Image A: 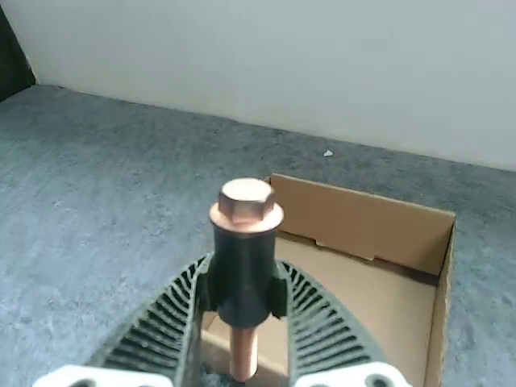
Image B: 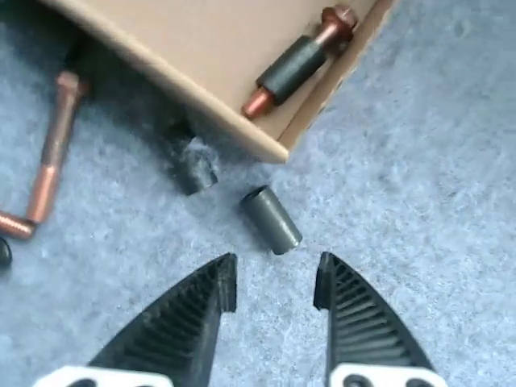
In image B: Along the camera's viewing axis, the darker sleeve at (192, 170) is 18 centimetres out.
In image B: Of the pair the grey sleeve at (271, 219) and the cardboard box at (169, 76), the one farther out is the grey sleeve.
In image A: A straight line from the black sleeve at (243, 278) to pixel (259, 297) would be 1 centimetre long.
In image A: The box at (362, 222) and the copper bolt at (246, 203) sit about 21 centimetres from each other.
